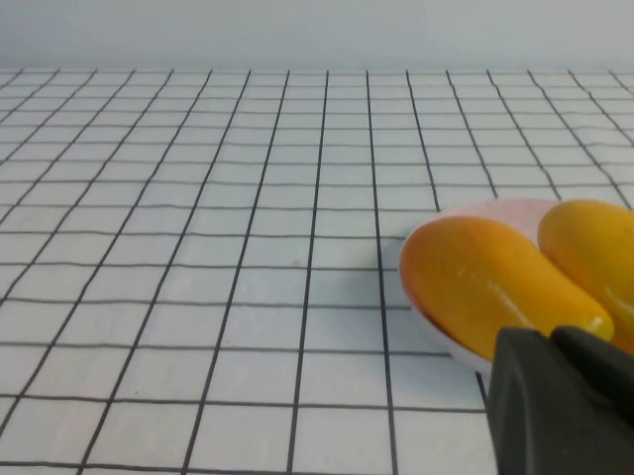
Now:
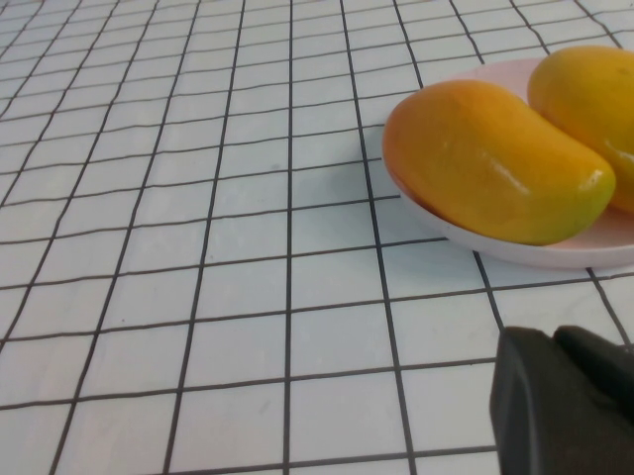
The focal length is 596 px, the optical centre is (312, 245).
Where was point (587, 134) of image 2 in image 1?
[590, 280]
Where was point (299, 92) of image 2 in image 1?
[324, 195]
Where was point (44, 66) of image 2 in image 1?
[87, 136]
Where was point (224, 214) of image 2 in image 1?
[243, 301]
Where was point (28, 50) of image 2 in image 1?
[73, 118]
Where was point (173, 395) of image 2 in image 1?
[177, 473]
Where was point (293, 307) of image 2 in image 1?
[301, 401]
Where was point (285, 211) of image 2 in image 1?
[301, 307]
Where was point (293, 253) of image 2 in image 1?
[305, 349]
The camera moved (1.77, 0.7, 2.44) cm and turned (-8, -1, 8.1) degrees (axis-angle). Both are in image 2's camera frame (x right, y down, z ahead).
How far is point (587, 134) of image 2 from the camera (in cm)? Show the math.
In image 1: (590, 280)
Lens distortion: small
Without the rotation = (590, 280) rotated by (8, 1, -8.1) degrees = (601, 156)
Disparity in y = 156 − 134 = 22 px
Pixels from centre = 156 − 245 = -89 px
Depth = (focal length × move down − pixels from centre × move ahead) / disparity = (596 × 0.7 − (-89) × 2.44) / 22 = (417.2 − (-217.16)) / 22 = 634.36 / 22 = 28.8 cm
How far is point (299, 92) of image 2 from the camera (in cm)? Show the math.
In image 1: (324, 195)
Lens distortion: small
Without the rotation = (324, 195) rotated by (8, 1, -8.1) degrees = (321, 108)
Disparity in x = 321 − 299 = 22 px
Pixels from centre = 321 − 312 = 9 px
Depth = (focal length × move right − pixels from centre × move ahead) / disparity = (596 × 1.77 − 9 × 2.44) / 22 = (1054.92 − 21.96) / 22 = 1032.96 / 22 = 47.0 cm
